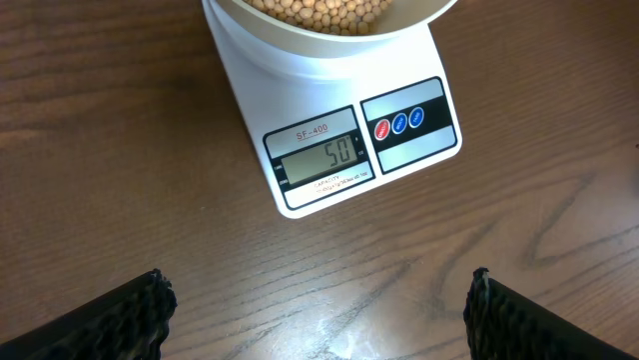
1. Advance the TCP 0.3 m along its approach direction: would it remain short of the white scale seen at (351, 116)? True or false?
false
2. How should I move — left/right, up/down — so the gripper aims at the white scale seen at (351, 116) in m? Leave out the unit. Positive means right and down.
[0.021, -0.012]
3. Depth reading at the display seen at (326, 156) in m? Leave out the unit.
0.226
